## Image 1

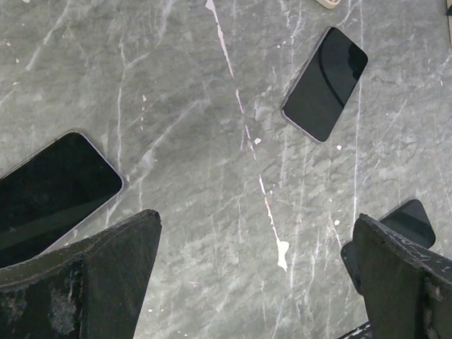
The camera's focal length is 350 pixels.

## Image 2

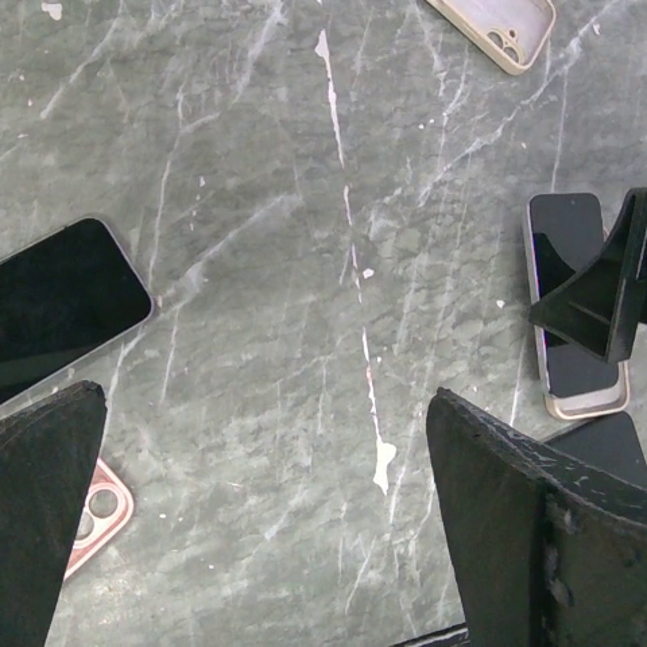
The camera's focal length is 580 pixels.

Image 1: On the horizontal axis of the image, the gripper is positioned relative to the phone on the left.
